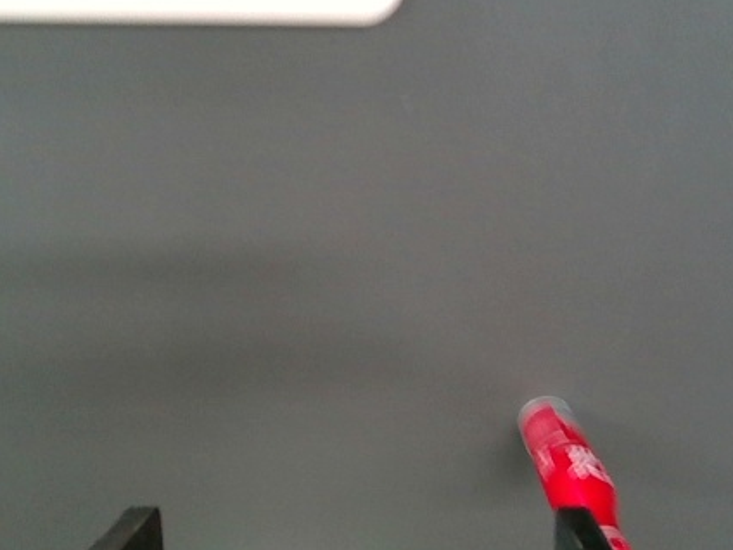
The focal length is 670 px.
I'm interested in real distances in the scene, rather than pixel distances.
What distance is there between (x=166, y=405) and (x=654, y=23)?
1.664 ft

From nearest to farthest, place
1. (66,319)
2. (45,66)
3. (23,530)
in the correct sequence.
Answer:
1. (45,66)
2. (66,319)
3. (23,530)

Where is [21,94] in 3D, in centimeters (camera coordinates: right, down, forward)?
(-25.5, -13.4, 50.4)

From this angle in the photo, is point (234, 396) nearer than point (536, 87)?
No

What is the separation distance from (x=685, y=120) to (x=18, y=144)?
1.703ft

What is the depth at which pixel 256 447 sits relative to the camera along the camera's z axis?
60.6 centimetres

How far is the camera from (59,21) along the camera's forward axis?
1.602 ft

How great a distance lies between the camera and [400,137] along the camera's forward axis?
52.2 cm

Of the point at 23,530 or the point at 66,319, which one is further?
the point at 23,530

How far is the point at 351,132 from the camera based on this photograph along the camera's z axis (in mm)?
520

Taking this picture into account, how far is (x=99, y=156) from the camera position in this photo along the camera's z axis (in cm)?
52.0

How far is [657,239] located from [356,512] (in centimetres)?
37.2

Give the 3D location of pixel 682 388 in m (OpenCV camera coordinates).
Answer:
(0.292, 0.105, 0.600)

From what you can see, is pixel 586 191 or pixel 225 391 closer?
pixel 586 191

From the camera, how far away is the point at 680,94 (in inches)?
20.31

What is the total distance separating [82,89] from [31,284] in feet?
0.542

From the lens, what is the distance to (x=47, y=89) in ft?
1.651

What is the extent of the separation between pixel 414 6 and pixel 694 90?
0.230 meters

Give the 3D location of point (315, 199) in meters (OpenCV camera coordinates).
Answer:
(-0.040, -0.060, 0.535)

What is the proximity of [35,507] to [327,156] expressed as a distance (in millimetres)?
423

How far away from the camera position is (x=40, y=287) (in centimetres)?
55.2

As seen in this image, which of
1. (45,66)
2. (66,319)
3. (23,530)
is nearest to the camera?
(45,66)

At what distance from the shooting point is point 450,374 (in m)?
0.589
